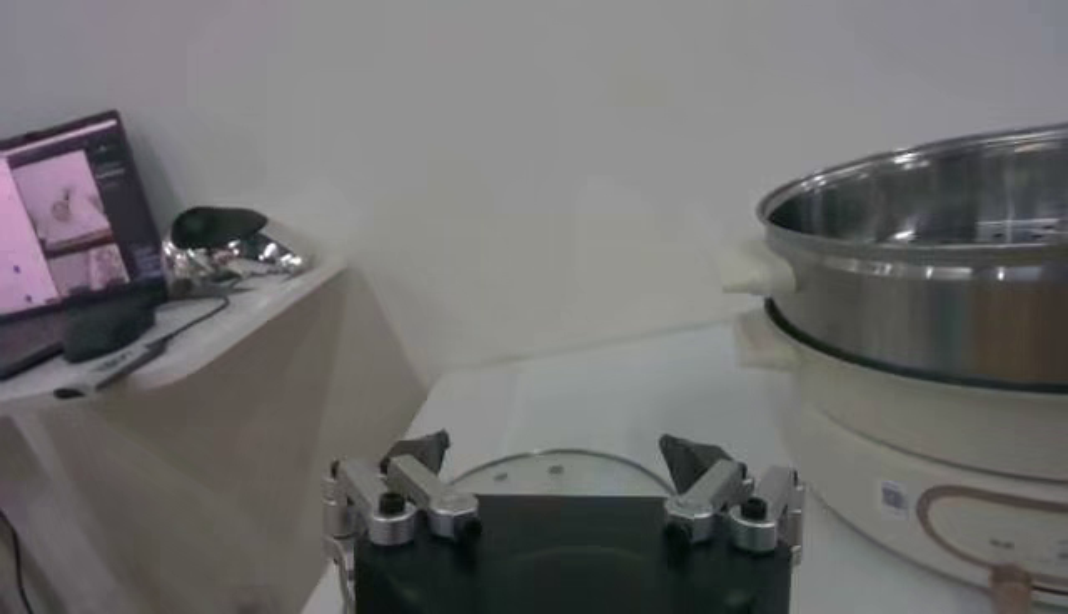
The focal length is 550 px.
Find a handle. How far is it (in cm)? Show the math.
Pixel: (755, 269)
Edges: (719, 275), (788, 262)
Size in pixels = √((788 - 719)² + (275 - 262)²) = 70 px
True size ≈ 4.4 cm
Distance = focal length × true size / size in pixels = 550 × 4.4 / 70 = 34.6 cm
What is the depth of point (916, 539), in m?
0.333
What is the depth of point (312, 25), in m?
0.666
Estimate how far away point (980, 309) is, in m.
0.254
